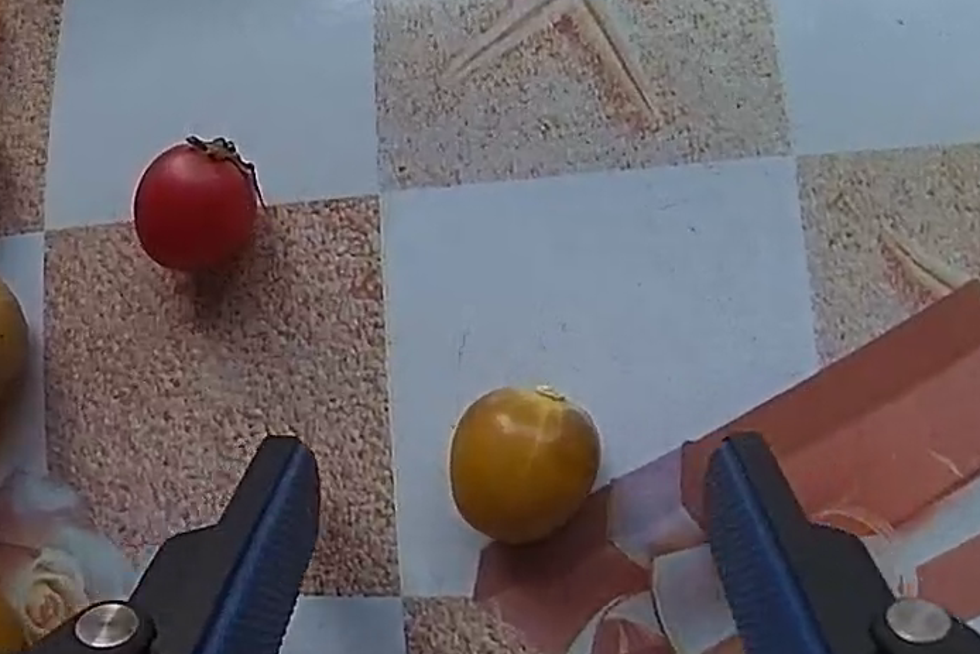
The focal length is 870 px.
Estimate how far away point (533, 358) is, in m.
0.13
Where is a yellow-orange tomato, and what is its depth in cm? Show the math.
Location: (526, 448)
Edge pixels: (449, 466), (598, 466)
Size in pixels = 598 - 449 = 149 px
Actual size ≈ 2.0 cm
Depth = focal length · actual size / size in pixels = 870 · 2.0 / 149 = 11.7 cm
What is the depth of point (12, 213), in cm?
14.6
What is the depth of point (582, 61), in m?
0.14
